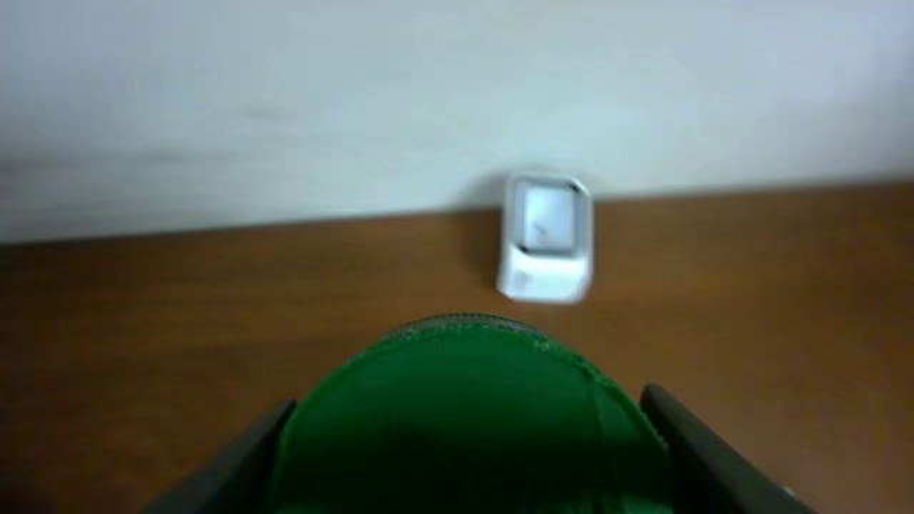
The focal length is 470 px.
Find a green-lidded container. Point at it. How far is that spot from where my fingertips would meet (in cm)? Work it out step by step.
Where the fingertips would meet: at (454, 422), depth ≈ 9.5 cm
Green-lidded container: at (467, 420), depth ≈ 7.2 cm
Ahead = object depth - fingertip depth = 7.2 - 9.5 = -2.3 cm
Right of the fingertips ≈ 0.2 cm
Down from the fingertips ≈ -0.8 cm
Straight-line distance = √(ahead² + right² + down²) = √((-2.3)² + 0.2² + (-0.8)²) = 2.4 cm
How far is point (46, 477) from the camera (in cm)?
42.0
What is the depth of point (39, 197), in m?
0.488
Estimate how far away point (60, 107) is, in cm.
40.3
